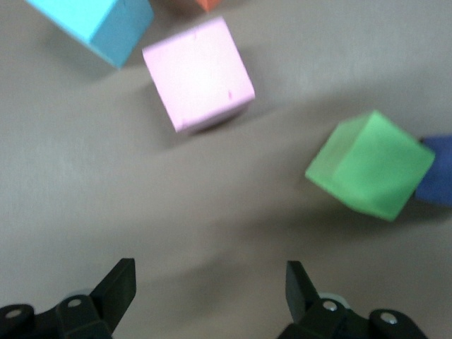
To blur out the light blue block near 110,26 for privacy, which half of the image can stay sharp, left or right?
right
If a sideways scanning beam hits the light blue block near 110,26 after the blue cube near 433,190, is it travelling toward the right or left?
left
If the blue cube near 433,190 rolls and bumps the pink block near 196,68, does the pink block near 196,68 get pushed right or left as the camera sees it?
left
